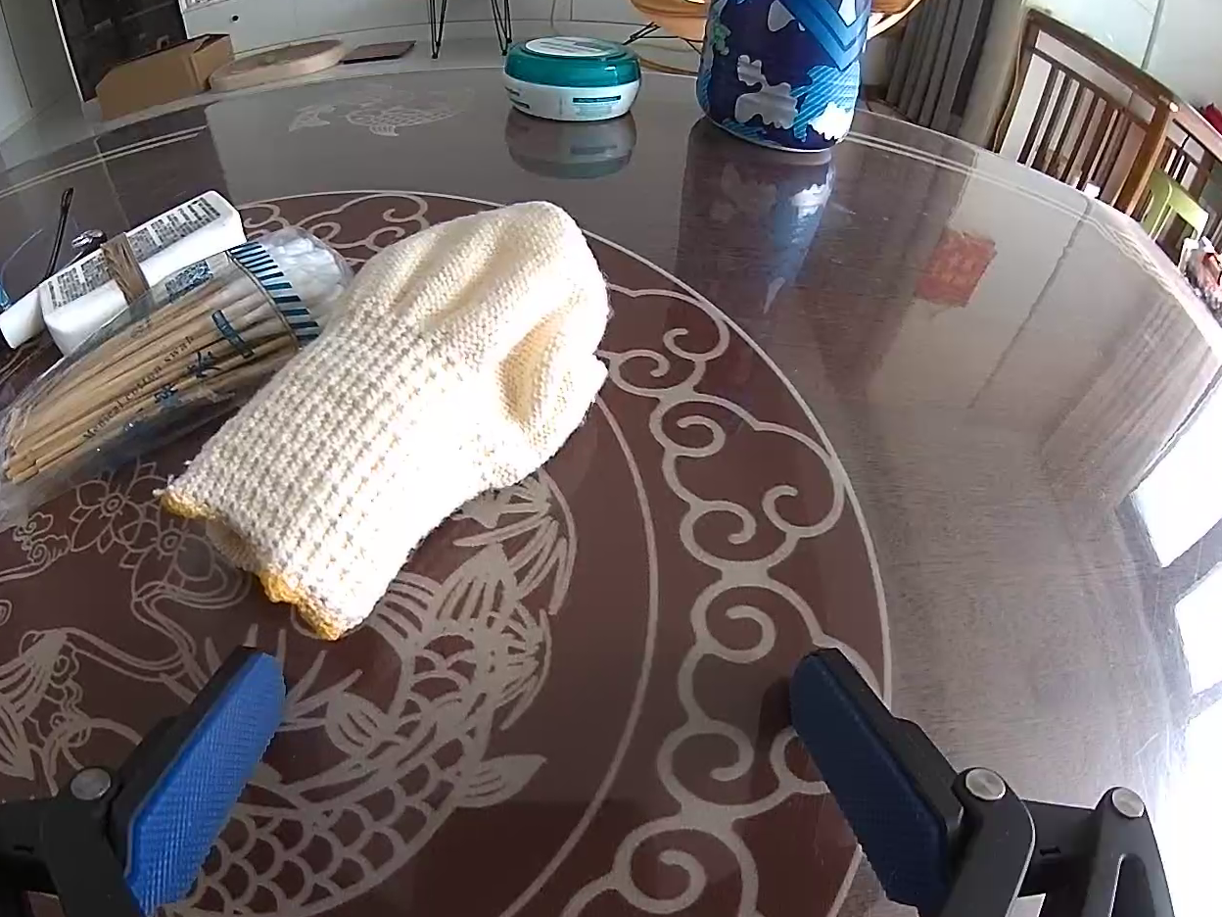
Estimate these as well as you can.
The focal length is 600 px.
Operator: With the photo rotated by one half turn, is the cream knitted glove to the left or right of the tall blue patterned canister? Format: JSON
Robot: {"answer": "right"}
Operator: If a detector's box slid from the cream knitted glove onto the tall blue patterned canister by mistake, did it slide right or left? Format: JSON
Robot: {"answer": "right"}
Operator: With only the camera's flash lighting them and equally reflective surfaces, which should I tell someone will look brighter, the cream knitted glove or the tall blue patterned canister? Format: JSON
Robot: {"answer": "the cream knitted glove"}
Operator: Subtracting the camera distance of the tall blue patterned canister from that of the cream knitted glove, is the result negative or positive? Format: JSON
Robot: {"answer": "negative"}
